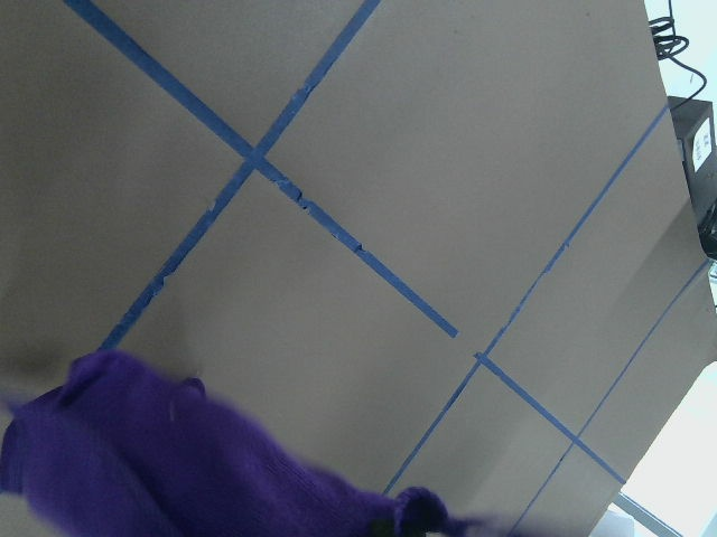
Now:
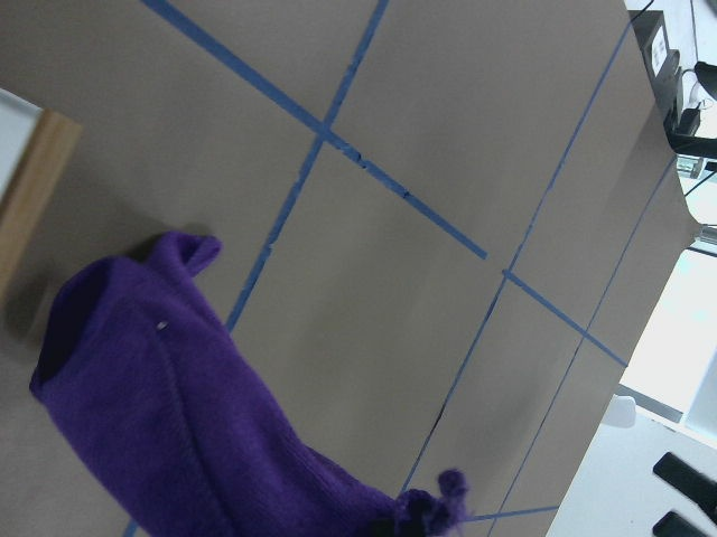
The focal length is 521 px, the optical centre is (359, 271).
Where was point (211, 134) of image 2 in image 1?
[97, 135]
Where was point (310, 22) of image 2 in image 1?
[250, 31]
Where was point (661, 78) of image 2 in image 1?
[702, 175]
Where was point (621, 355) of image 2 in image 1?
[618, 470]
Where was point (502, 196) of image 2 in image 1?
[485, 270]
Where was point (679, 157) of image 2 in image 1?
[713, 262]
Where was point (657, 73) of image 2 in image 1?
[697, 168]
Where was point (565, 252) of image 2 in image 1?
[559, 344]
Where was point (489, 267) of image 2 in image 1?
[458, 347]
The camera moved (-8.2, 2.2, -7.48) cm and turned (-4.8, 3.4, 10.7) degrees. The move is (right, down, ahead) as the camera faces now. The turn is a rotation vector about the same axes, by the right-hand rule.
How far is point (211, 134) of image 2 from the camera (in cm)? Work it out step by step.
Same point in image 1: (97, 135)
Lens distortion: small
Corrected for the turn = (97, 135) rotated by (4.8, -3.4, -10.7) degrees = (24, 139)
Shift in x = 24 - 211 = -187 px
Pixels from centre = 24 - 359 = -335 px
Depth = (focal length * move right - pixels from centre * move ahead) / shift = (521 * (-8.2) - (-335) * (-7.48)) / (-187) = (-4272.2 - 2505.8) / (-187) = -6778 / (-187) = 36.2 cm
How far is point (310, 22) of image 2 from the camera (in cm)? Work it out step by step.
Same point in image 1: (250, 31)
Lens distortion: small
Corrected for the turn = (250, 31) rotated by (4.8, -3.4, -10.7) degrees = (162, 1)
Shift in x = 162 - 310 = -148 px
Pixels from centre = 162 - 359 = -197 px
Depth = (focal length * move right - pixels from centre * move ahead) / shift = (521 * (-8.2) - (-197) * (-7.48)) / (-148) = (-4272.2 - 1473.56) / (-148) = -5745.76 / (-148) = 38.8 cm
